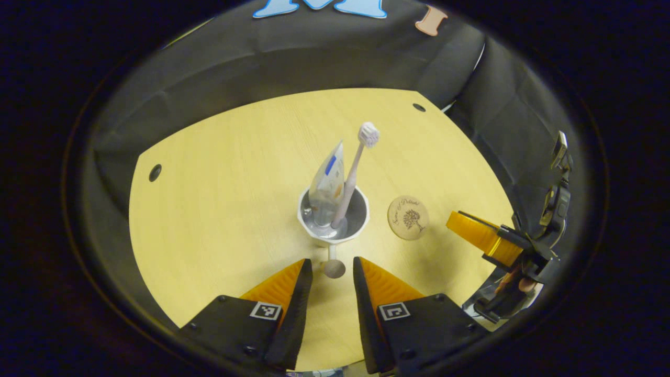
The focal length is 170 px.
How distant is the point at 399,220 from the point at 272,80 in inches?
21.09

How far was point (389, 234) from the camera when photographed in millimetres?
269

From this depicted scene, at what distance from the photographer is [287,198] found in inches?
10.87

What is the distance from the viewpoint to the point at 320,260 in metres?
0.236

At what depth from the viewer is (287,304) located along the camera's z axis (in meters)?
0.076

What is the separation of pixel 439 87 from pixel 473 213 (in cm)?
76.1

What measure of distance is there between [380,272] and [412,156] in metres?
0.335

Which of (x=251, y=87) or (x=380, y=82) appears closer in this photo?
(x=251, y=87)

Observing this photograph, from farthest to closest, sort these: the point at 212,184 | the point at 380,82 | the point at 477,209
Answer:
the point at 380,82 > the point at 477,209 > the point at 212,184

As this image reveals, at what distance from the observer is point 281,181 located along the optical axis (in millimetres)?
289

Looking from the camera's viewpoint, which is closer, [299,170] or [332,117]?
[299,170]

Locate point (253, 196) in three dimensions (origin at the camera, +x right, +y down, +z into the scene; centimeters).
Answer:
(-14.2, 0.8, 26.9)

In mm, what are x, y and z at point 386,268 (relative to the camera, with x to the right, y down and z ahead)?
(85, 144, 241)

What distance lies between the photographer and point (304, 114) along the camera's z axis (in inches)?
15.07

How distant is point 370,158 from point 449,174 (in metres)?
0.228

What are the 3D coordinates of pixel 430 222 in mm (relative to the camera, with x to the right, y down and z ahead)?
(191, 68, 291)

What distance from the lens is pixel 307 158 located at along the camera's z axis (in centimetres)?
31.9

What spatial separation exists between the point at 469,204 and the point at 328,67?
614 millimetres

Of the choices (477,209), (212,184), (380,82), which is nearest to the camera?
(212,184)

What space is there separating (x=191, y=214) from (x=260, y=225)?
0.153 metres

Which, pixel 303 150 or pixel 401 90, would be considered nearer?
pixel 303 150

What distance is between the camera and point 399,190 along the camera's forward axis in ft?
1.028

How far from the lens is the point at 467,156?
419 mm
